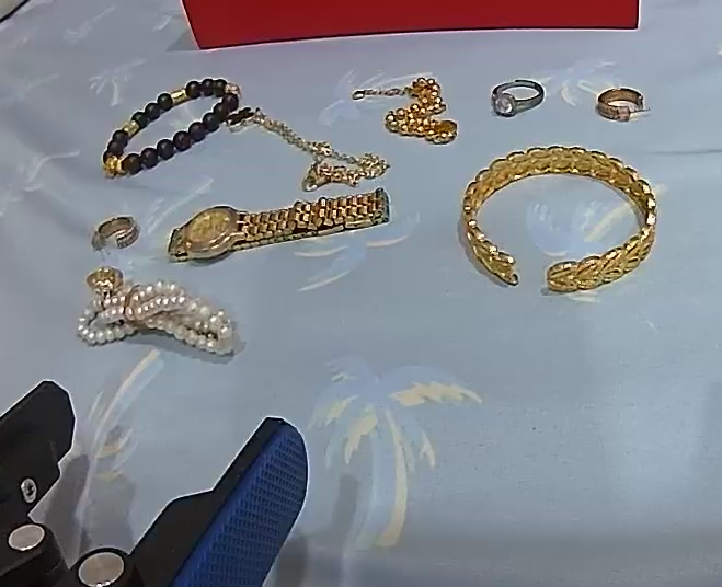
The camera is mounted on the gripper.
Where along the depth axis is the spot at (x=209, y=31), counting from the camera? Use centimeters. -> 35.1 cm.
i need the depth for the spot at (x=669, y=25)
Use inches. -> 10.6 in.
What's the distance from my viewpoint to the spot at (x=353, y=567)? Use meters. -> 0.142 m.
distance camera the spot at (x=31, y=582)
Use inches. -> 3.5 in.
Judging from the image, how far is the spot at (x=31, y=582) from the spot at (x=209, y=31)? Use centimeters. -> 32.1 cm.
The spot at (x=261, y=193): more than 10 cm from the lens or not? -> Yes.
